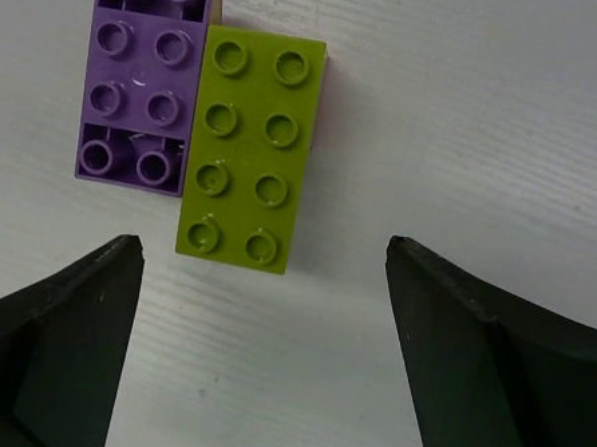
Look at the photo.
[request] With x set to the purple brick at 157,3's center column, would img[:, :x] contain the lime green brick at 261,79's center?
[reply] No.
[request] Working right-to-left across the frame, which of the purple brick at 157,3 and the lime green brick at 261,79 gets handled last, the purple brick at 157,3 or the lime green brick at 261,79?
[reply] The purple brick.
